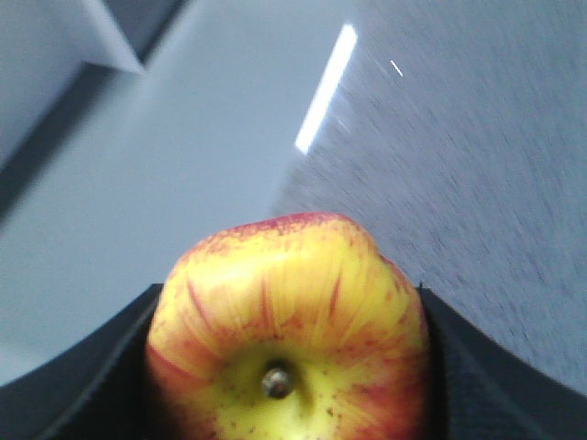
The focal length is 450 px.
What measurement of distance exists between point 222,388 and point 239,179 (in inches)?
58.45

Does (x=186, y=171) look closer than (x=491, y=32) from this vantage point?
No

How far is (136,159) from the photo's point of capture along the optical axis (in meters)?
1.681

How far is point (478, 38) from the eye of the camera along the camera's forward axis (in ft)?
1.861

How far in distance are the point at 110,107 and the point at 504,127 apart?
169.6 centimetres

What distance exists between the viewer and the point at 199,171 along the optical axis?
1.603 m

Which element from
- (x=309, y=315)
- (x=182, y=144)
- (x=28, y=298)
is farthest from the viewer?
(x=182, y=144)

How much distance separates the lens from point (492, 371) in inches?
2.94

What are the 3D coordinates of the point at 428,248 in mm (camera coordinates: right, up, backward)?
(131, -41, -435)

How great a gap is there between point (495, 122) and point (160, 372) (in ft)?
1.619

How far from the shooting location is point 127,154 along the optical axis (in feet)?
5.583

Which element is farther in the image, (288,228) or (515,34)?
(515,34)

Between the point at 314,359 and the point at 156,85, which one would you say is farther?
the point at 156,85

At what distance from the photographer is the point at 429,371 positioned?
0.300ft

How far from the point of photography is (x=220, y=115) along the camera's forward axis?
1.729m

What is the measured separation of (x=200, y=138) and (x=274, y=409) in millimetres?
1652

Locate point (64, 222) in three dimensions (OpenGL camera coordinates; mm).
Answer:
(-789, -57, -1583)

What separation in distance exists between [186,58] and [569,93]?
169.1 centimetres

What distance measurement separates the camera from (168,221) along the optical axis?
1.517m

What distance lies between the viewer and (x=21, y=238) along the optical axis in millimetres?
1576

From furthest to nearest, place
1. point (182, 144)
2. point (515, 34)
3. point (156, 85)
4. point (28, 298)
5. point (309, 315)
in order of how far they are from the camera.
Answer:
point (156, 85)
point (182, 144)
point (28, 298)
point (515, 34)
point (309, 315)

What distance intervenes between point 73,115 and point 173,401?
201.1 centimetres

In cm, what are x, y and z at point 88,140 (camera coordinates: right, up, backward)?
(-79.2, 25.4, -177.2)
